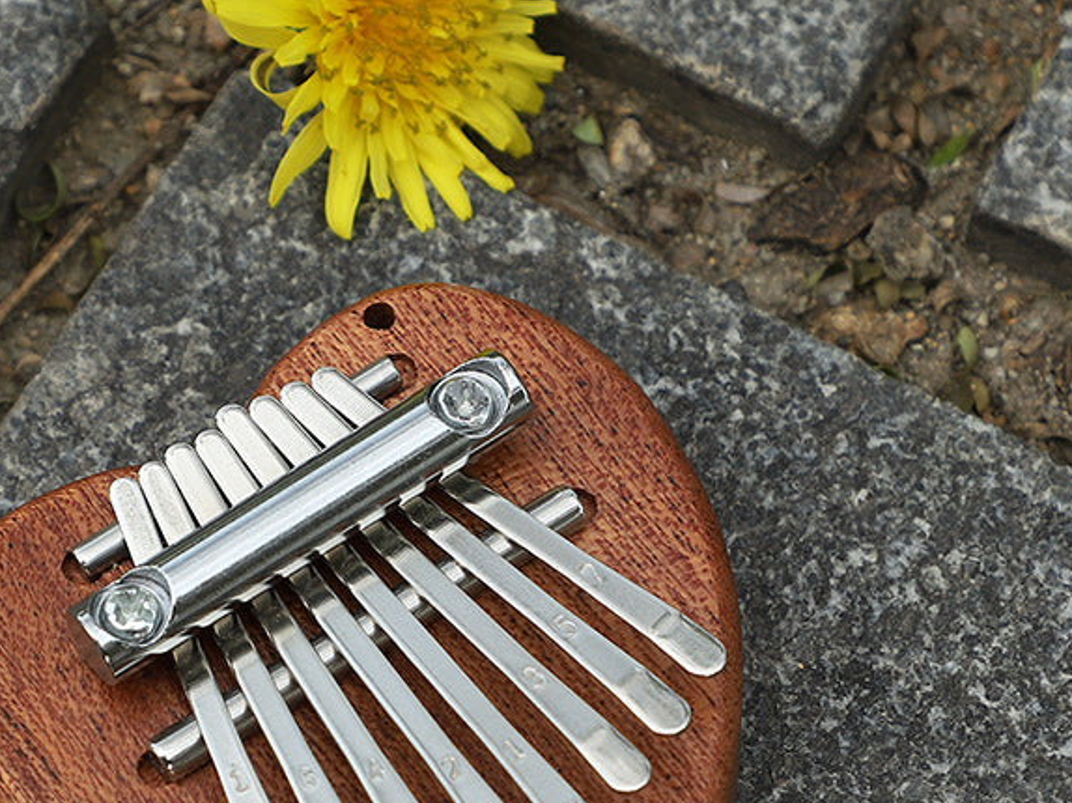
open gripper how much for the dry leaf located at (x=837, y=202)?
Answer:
~0.010 m
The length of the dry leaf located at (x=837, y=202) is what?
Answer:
~0.023 m
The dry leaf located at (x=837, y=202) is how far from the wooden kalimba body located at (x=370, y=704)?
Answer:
~0.108 m
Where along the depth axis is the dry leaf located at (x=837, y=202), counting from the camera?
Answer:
~0.360 m
